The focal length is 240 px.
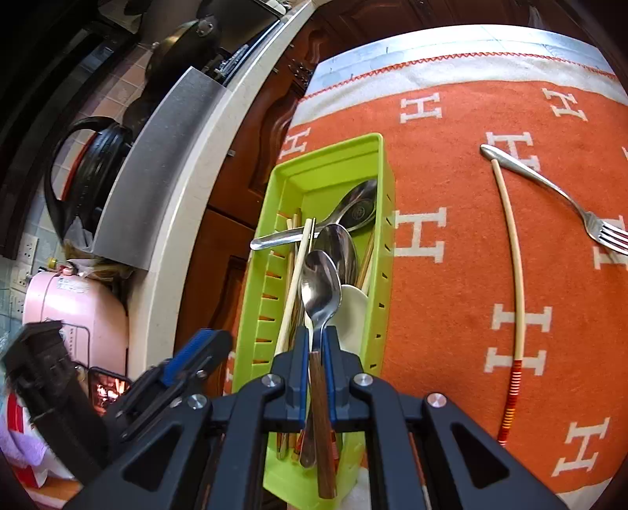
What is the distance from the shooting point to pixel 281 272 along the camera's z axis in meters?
0.229

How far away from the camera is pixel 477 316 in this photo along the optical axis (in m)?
0.131

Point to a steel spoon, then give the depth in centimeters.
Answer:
[320,286], 14.0 centimeters

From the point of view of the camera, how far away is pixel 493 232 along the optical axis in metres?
0.135

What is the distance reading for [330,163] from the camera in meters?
0.204

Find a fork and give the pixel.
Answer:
[594, 226]

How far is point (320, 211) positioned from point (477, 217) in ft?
0.478

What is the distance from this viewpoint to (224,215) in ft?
1.073

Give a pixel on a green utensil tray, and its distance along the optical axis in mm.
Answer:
(326, 151), 192 mm

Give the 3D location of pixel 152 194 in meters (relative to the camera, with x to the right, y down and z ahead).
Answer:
(-0.223, -0.104, 0.264)

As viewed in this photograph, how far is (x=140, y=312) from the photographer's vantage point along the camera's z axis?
0.867 feet

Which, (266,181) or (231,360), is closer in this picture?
(231,360)

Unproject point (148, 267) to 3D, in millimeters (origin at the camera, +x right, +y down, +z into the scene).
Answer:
(-223, -4, 266)

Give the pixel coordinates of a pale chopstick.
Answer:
(299, 266)

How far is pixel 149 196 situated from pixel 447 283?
35.5cm

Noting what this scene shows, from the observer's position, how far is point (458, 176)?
159mm

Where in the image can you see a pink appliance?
(75, 310)

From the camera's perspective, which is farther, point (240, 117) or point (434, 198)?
point (240, 117)

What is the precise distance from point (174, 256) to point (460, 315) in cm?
29.2

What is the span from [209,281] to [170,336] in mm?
98

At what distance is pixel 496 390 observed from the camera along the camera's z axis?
10.8 cm

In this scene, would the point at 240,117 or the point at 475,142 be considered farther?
the point at 240,117
